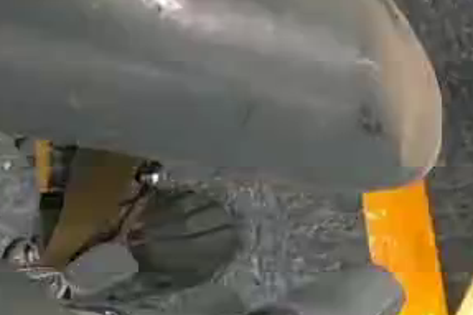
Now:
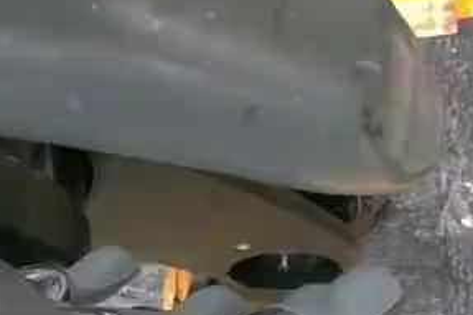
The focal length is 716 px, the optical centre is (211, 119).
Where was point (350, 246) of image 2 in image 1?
hidden
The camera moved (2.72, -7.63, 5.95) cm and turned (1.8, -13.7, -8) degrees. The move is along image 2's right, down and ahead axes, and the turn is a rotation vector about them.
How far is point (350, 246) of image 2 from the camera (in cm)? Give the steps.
Match in image 1: hidden, so can't triangulate
Depth by eye: about 28.5 cm
